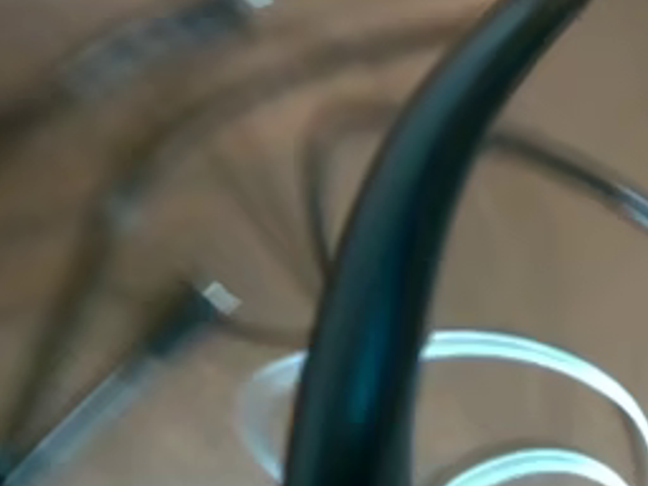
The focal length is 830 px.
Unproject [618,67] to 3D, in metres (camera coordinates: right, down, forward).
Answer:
(0.111, -0.067, 0.303)

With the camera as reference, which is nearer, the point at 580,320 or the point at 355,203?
the point at 355,203

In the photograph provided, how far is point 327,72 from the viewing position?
0.915 feet

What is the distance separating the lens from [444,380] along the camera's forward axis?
10.37 inches

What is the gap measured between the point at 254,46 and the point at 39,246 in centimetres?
9.0

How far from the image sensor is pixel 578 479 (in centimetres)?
26.4

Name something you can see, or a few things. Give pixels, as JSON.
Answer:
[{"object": "cables", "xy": [520, 358]}]

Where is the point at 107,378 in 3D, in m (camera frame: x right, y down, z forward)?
(-0.060, 0.039, 0.245)

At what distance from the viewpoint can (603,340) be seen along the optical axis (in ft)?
0.911

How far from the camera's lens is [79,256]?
251mm

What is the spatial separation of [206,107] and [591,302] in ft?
0.471

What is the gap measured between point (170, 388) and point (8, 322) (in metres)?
0.047

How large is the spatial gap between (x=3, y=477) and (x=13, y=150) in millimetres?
92

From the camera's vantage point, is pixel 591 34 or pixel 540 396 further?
pixel 591 34

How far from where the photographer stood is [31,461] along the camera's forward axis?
0.775 ft

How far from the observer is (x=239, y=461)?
246mm

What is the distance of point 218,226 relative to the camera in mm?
261

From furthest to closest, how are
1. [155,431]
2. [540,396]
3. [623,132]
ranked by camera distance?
[623,132] → [540,396] → [155,431]
